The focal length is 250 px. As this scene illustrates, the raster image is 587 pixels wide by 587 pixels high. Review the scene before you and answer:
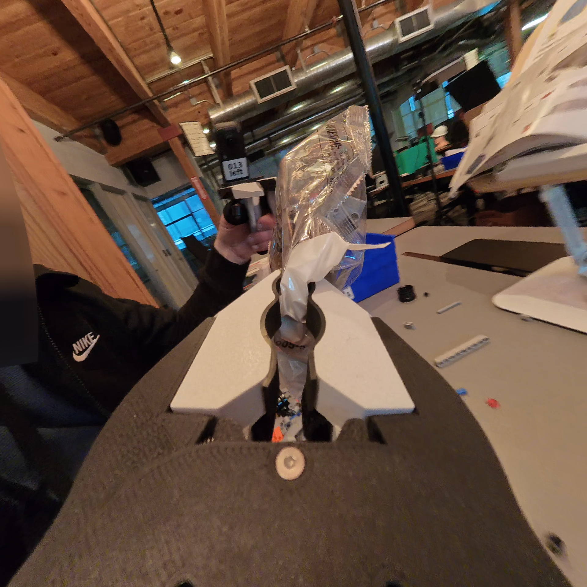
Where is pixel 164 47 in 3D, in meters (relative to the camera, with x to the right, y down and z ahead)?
(-1.732, -3.314, 3.319)

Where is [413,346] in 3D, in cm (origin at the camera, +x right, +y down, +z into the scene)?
(16.8, 7.5, 34.6)

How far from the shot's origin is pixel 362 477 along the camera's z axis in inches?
1.87

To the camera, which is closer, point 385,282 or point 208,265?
point 208,265

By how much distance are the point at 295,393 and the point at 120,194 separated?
5.771m

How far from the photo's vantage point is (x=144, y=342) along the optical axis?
42.5 cm

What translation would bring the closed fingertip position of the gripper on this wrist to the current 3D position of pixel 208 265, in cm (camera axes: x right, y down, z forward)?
(-16.0, -3.8, 31.2)

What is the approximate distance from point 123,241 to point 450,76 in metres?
4.608

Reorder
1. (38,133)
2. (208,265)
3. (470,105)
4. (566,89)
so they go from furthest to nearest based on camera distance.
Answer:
1. (470,105)
2. (38,133)
3. (208,265)
4. (566,89)

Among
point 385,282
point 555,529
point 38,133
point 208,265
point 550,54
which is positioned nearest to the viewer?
point 555,529

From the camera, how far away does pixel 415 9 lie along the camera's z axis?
4.417 metres

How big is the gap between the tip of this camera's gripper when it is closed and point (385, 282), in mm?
419

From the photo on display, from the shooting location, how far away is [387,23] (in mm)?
4531

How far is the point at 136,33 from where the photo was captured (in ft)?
9.696

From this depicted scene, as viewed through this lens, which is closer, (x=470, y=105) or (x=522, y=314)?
(x=522, y=314)

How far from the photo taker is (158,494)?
0.147 feet

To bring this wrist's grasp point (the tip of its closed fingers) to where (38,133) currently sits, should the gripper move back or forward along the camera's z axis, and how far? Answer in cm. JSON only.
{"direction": "forward", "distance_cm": 46.9}

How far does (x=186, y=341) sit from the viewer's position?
0.083 m

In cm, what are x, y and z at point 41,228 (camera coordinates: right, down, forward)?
(-55.7, -14.3, 54.3)

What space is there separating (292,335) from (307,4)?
4.829m

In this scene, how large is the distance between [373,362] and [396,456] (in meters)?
0.029

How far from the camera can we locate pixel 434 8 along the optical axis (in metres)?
4.371

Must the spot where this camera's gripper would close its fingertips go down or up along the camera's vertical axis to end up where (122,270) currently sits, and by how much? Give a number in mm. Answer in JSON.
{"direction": "up", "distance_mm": 52}

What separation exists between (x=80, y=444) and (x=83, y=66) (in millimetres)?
4631

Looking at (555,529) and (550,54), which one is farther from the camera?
(550,54)

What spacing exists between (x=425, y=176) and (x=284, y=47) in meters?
3.957

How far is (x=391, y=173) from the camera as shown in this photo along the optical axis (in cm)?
101.1
